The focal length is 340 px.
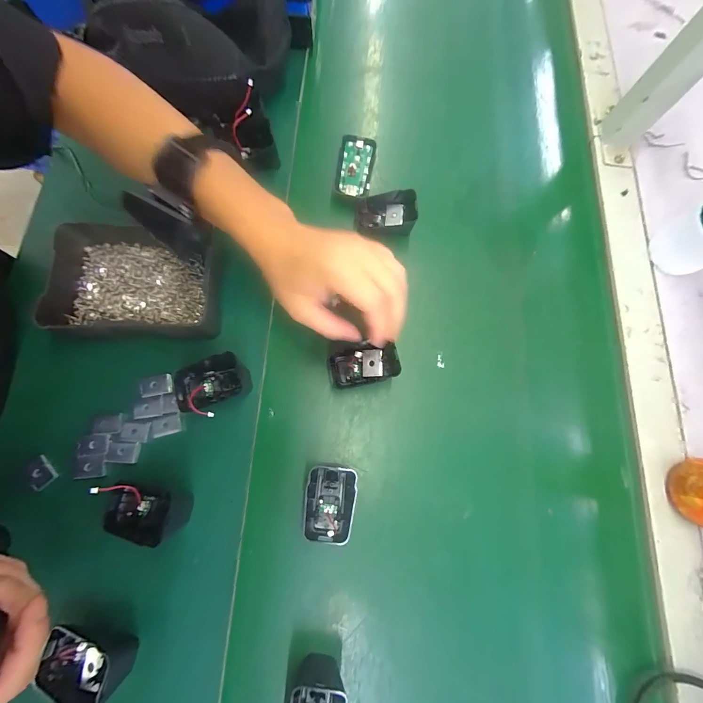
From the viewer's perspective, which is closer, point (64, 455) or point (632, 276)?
point (64, 455)

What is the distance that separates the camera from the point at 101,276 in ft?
1.16

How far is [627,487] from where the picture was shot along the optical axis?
348 millimetres

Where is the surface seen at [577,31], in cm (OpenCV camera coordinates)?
(34.1, -48.2, 50.6)

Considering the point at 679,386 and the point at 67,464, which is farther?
the point at 679,386

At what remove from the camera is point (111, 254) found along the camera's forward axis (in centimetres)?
35.9

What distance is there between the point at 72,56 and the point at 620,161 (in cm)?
60.2

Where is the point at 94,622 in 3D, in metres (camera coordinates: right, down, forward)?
(-0.220, 0.231, 0.287)

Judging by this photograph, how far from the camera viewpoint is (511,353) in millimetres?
396

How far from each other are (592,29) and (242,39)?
1.709 ft

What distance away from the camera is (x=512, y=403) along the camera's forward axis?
0.39 metres

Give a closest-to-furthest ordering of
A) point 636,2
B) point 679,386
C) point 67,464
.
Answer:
point 67,464
point 679,386
point 636,2

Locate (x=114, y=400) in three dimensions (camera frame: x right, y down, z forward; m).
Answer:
(-0.241, 0.050, 0.341)

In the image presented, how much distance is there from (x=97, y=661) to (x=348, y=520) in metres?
0.23

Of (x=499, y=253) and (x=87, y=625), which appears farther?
(x=499, y=253)

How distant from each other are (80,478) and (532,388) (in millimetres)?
479

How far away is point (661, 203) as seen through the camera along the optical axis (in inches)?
17.37

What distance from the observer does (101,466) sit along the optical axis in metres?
0.32

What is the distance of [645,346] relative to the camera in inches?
15.31

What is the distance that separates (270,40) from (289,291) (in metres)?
0.37

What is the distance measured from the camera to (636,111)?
1.334ft

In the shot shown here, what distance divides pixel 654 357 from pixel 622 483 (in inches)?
5.92

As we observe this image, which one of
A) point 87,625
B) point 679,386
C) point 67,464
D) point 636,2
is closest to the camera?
point 87,625
